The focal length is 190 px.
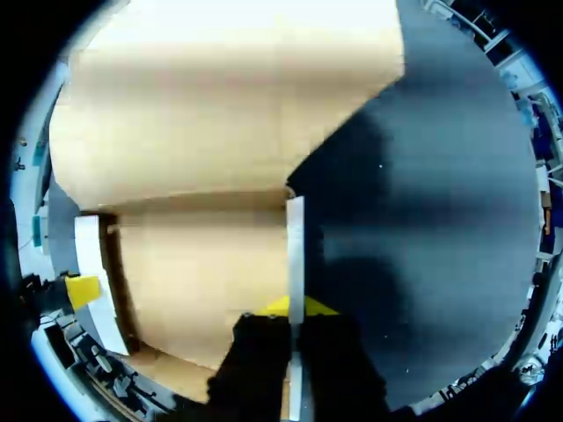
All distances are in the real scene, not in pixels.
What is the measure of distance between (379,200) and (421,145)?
5.8cm

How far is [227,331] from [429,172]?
0.600 feet

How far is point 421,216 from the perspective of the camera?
103 mm

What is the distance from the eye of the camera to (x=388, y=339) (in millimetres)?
107

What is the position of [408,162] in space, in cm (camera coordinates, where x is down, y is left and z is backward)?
(-4.3, -7.7, -10.2)

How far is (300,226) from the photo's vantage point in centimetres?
7.0

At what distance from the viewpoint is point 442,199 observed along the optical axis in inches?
3.99

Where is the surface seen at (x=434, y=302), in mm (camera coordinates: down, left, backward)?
(61, -110, -105)

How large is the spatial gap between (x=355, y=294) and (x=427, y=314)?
0.239 ft

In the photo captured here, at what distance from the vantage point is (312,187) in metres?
0.10

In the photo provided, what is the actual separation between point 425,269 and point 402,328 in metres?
0.05

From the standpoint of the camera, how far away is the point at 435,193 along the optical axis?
0.10m

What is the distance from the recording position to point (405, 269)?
0.344ft

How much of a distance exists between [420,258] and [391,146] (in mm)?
79

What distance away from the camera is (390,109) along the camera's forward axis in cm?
10.0

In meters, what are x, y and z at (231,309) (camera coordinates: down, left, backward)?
(0.056, 0.042, -0.109)

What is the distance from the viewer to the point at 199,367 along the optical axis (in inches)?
4.32
